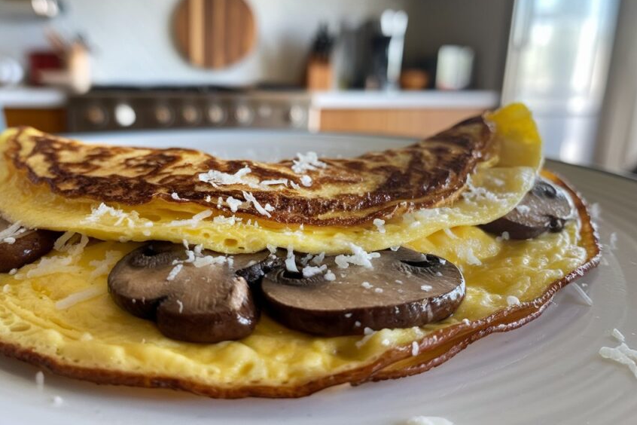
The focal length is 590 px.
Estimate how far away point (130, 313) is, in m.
0.161
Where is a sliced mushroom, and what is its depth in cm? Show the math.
Position in the image: (366, 294)
Edges: (266, 304), (463, 285)
Size in the image = sqrt((463 - 266)**2 + (304 - 285)**2) = 198 px
Real size ~ 5.3 cm
Distance = focal length * real size / size in the image = 590 * 5.3 / 198 = 15.8 cm
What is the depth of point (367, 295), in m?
0.156
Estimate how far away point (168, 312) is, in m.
0.151
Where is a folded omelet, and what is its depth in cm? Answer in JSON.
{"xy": [269, 239], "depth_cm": 16.9}
